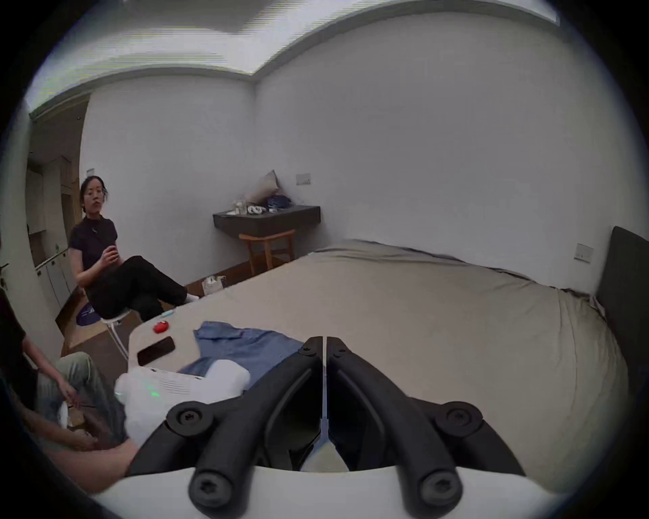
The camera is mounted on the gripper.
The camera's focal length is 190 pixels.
depth to point (221, 262)	1944 millimeters
farthest of point (440, 238) and point (307, 321)	point (440, 238)
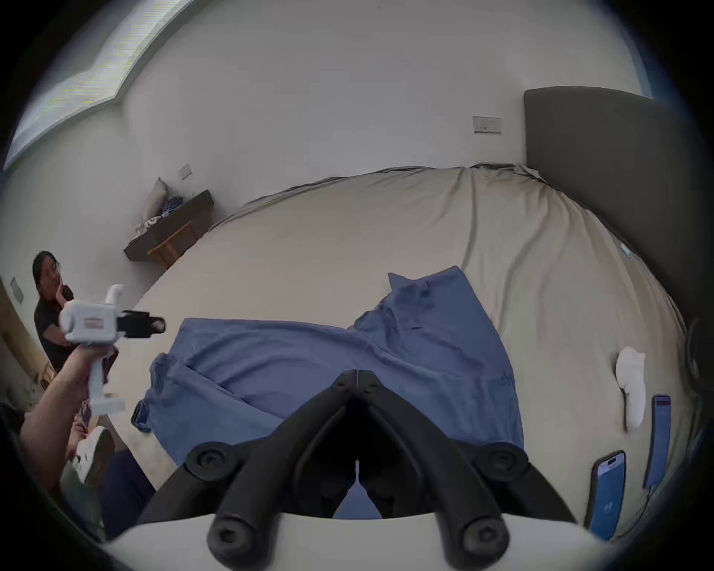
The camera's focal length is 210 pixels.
depth to point (176, 217)	1100 millimeters
farthest of point (482, 430) and point (533, 307)	point (533, 307)
